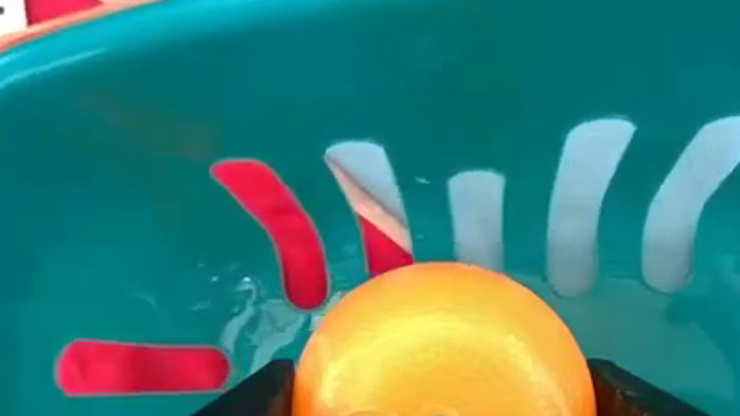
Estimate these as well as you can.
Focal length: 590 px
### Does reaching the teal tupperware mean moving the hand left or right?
right

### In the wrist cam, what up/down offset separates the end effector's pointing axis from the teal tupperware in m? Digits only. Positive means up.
0.045

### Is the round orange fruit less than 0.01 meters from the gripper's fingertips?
no

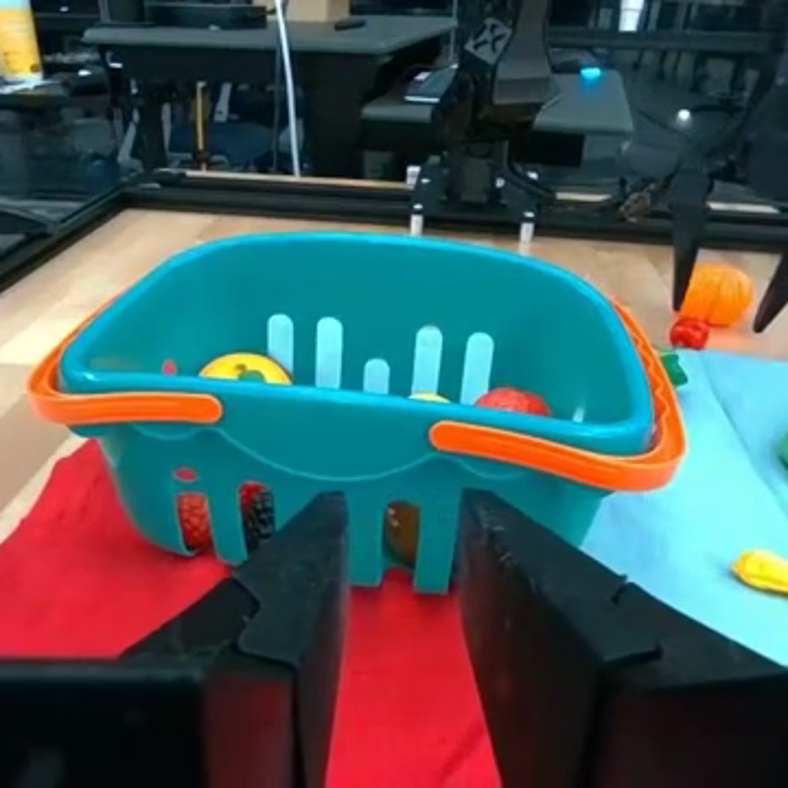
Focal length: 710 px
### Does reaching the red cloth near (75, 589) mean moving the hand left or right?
left

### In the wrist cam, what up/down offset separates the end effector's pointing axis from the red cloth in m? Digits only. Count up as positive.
-0.114

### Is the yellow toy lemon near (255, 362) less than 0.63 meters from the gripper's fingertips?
yes

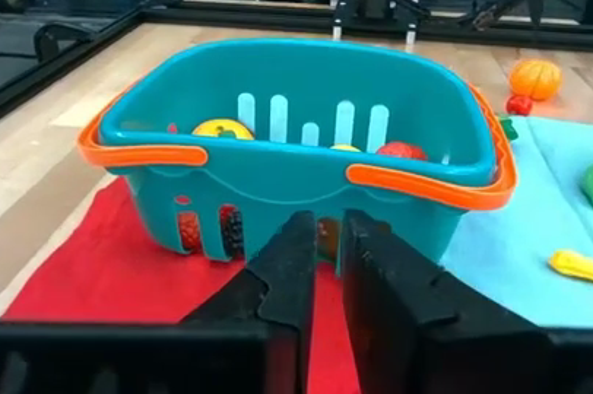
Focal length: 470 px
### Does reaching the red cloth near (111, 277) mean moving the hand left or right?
left

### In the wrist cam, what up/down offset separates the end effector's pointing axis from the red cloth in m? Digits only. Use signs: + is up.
-0.114

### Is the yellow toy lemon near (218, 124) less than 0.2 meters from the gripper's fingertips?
no

